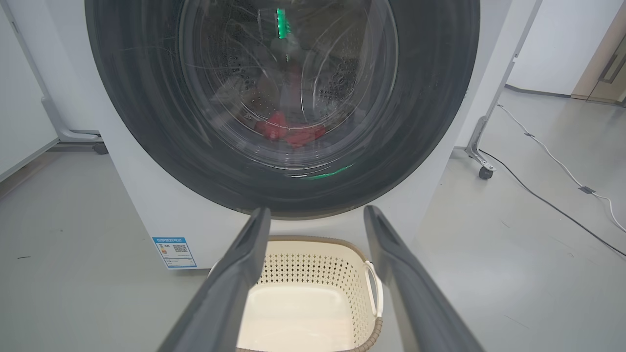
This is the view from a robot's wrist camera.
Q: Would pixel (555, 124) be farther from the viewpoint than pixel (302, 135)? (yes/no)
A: Yes
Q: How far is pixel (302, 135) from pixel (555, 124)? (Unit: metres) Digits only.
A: 2.218
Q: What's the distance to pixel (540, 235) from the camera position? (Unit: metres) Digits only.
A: 0.742
